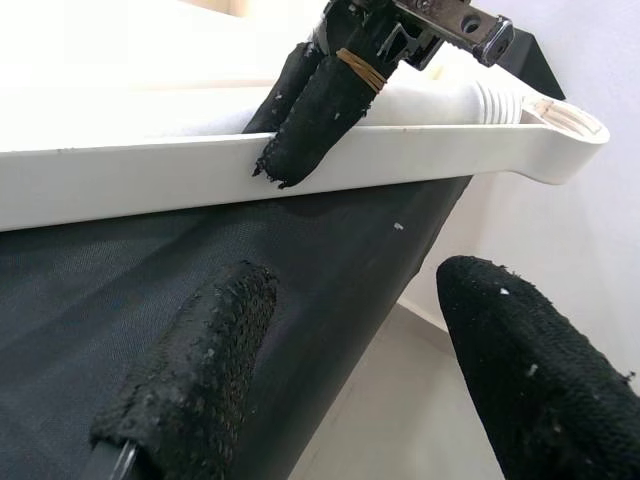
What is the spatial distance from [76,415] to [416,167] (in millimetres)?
190

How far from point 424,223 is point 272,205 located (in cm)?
9.8

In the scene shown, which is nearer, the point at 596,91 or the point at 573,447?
the point at 573,447

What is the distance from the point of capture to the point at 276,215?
0.181 meters

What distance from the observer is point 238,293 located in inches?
3.06

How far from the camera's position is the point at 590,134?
0.878ft

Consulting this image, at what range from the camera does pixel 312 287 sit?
0.542ft

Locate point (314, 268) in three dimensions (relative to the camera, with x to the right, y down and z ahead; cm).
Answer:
(-0.3, 1.1, 17.1)

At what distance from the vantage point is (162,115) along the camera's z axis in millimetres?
160

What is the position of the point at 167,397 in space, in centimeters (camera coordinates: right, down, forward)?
(-2.1, 2.1, 5.5)

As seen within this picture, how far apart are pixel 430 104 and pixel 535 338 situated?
0.596ft

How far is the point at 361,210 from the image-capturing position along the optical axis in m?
0.210

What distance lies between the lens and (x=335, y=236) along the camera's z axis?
190 mm

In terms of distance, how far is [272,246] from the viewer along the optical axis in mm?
170

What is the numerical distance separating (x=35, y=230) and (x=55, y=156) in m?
0.029

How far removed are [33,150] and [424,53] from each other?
0.455ft

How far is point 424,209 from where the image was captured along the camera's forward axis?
24.1 cm

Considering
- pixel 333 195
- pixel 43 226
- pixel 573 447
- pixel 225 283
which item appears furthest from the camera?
pixel 333 195

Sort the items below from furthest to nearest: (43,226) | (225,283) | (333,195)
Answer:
(333,195)
(43,226)
(225,283)

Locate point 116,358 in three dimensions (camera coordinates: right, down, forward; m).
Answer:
(-0.061, 0.035, 0.122)

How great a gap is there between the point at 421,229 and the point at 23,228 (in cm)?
18.6

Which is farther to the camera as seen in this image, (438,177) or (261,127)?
(438,177)
